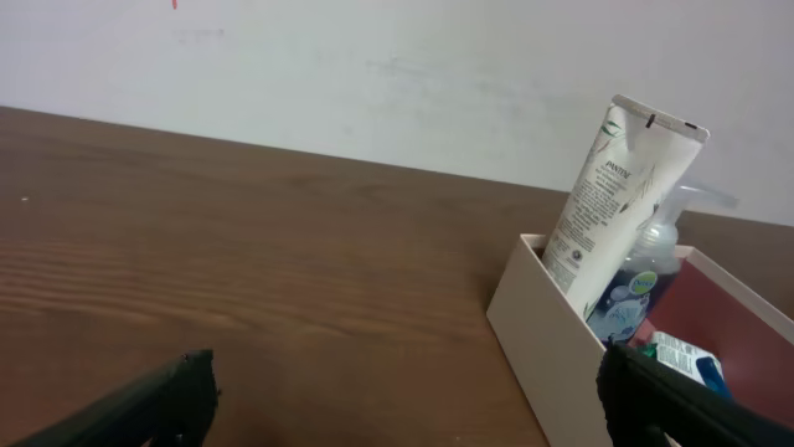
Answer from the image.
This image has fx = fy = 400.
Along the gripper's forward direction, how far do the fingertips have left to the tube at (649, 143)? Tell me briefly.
Roughly 17.1 cm.
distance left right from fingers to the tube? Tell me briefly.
Probably 15.3 cm to the right.
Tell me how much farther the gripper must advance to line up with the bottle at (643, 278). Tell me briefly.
19.3 cm from the fingertips.
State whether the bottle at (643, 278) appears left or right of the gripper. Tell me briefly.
Right.
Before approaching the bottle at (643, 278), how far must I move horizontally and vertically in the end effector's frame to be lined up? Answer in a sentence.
Shift 19.2 cm to the right and 10.4 cm down.
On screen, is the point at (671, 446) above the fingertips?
No.
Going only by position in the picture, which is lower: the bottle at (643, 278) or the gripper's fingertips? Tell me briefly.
The gripper's fingertips are lower in the picture.
